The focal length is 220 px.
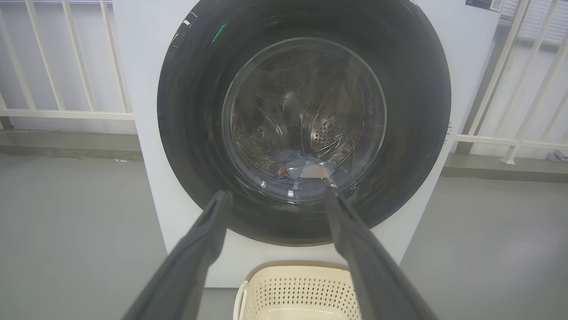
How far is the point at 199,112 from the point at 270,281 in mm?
405

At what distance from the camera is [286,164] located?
0.47m

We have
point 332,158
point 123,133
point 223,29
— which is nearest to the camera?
point 223,29

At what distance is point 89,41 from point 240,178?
0.95m

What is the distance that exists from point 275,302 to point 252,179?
32.7 cm

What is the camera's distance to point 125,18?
283 millimetres

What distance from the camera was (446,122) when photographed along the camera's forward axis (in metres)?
0.34

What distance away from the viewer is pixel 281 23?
29.1 centimetres

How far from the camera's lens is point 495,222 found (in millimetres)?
836

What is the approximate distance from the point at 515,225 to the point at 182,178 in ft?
4.06

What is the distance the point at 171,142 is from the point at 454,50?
1.546 feet

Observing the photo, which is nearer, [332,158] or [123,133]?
[332,158]

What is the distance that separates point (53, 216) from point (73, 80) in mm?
569

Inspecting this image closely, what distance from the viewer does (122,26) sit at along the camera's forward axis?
28.6 cm

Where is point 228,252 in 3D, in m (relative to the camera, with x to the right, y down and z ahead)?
(-0.123, 0.218, 0.482)

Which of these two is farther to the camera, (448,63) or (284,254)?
(284,254)

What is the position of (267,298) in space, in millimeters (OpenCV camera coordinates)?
(-36, 340, 506)

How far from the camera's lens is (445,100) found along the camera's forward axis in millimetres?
327

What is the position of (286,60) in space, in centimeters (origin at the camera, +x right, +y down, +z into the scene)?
(0.6, -15.3, 34.2)

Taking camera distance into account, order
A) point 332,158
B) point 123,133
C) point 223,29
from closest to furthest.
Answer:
point 223,29 < point 332,158 < point 123,133

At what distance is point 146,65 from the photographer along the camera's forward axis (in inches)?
12.29

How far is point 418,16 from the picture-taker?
0.916 feet

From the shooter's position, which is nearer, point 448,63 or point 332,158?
point 448,63
